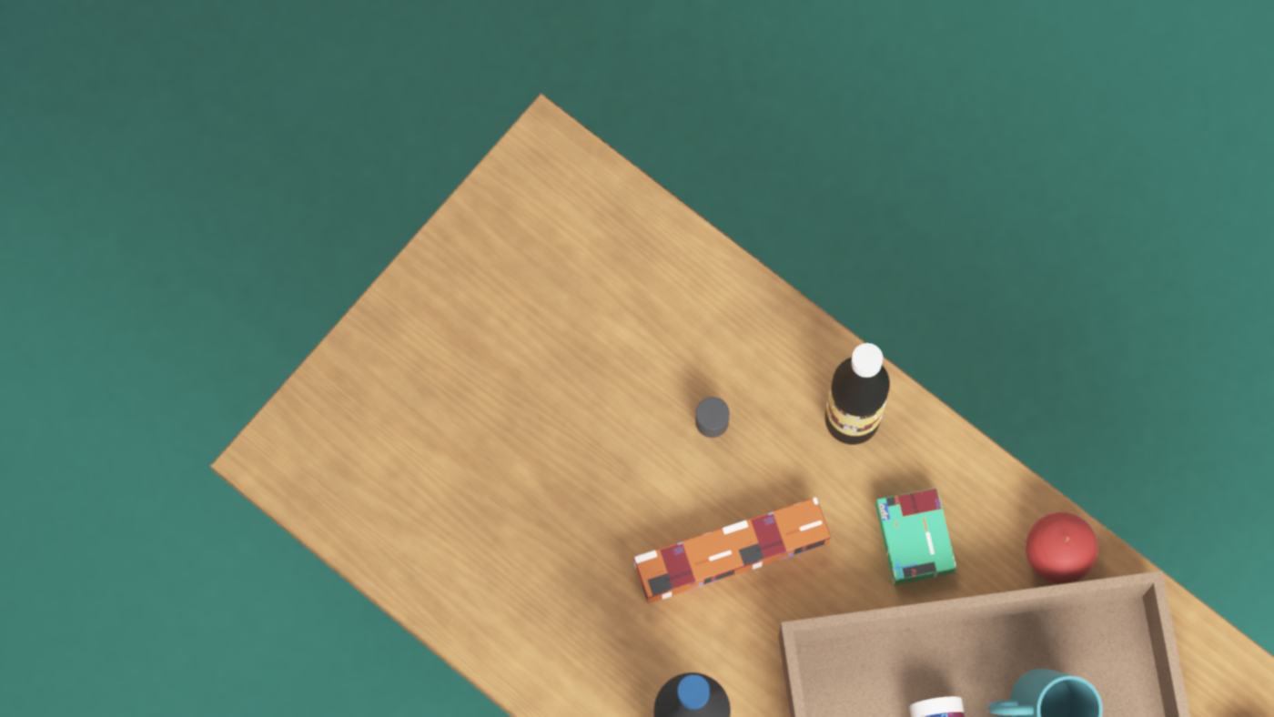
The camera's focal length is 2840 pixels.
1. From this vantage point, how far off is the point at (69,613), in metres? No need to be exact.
3.8 metres
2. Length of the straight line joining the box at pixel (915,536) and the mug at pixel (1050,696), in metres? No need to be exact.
0.2 metres
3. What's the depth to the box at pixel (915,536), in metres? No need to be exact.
3.0 metres
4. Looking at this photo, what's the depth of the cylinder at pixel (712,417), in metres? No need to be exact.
3.0 metres
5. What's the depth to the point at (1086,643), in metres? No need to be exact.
3.0 metres
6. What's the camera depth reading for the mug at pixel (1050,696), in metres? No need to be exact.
3.0 metres
